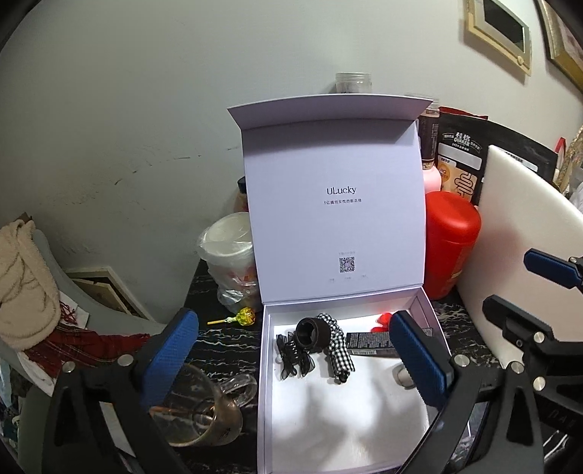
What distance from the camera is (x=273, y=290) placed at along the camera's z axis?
29.3cm

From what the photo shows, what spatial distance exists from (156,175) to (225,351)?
0.389 meters

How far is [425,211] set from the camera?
267mm

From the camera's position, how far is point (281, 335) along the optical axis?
0.287 metres

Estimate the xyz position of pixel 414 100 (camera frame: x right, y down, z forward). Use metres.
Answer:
(0.134, -0.151, 0.197)

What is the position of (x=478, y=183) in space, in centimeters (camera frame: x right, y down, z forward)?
(29.3, -8.6, 27.1)

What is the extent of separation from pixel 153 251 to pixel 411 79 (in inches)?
29.12

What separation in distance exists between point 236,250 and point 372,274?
0.175 m

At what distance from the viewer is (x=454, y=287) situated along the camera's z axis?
33.3cm

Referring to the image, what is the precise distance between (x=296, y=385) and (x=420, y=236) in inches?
9.86

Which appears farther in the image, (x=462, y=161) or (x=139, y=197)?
(x=139, y=197)

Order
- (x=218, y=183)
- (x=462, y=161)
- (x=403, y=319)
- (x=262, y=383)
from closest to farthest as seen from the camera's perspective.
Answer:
(x=403, y=319)
(x=262, y=383)
(x=462, y=161)
(x=218, y=183)

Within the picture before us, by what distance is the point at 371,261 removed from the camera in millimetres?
281

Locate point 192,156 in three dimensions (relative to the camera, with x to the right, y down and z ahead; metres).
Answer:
(-0.198, -0.163, 0.418)

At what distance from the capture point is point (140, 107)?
1.123 feet

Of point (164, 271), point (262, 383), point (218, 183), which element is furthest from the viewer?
point (164, 271)

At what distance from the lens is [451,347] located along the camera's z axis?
256 mm

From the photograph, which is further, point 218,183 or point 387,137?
point 218,183

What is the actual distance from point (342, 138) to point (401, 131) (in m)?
0.081

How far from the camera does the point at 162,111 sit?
1.163 feet

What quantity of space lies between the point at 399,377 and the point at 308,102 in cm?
34.2

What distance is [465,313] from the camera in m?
0.291

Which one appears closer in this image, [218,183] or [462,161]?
[462,161]
